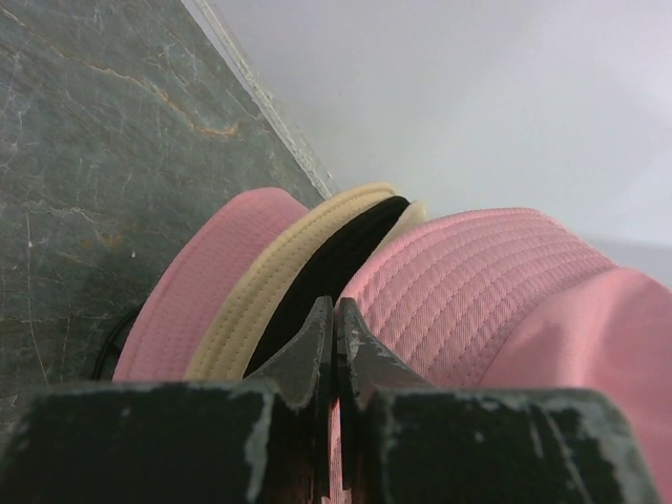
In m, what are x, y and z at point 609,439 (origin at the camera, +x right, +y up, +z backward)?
(0.020, -0.014, -0.031)

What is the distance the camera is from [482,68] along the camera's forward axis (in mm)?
461

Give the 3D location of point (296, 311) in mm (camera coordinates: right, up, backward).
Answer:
(-19, -24, -167)

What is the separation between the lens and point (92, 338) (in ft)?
0.891

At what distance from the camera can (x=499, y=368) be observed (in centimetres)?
16.9

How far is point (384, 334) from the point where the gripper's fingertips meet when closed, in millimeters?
24

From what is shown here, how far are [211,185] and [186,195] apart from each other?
39mm

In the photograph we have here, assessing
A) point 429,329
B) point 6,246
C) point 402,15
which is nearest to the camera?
point 429,329

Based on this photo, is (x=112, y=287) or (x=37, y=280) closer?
(x=37, y=280)

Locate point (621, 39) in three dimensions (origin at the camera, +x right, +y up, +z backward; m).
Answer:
(0.289, 0.220, -0.420)

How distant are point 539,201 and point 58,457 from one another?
709mm

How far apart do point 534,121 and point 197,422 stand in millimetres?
576

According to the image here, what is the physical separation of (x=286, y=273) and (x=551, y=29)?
0.413m

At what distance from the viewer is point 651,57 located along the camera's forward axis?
433 mm

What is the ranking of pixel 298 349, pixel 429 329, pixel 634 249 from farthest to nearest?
pixel 634 249, pixel 429 329, pixel 298 349

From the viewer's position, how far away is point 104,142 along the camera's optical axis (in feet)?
0.991

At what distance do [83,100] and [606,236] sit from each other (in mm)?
787

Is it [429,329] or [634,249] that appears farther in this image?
[634,249]

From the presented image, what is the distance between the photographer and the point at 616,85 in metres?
0.465

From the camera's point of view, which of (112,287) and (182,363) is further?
(112,287)

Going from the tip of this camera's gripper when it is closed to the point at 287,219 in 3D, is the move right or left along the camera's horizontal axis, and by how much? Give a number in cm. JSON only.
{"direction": "left", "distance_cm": 3.2}

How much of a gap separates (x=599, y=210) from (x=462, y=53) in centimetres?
38.5

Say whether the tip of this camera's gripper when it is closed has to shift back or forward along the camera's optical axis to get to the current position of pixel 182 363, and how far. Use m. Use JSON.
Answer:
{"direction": "forward", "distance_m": 0.045}

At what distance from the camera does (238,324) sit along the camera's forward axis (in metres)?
0.170

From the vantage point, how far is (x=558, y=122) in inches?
20.21

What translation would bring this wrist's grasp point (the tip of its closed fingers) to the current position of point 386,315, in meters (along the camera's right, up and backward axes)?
(0.020, -0.006, -0.011)

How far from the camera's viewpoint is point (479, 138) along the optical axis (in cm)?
54.5
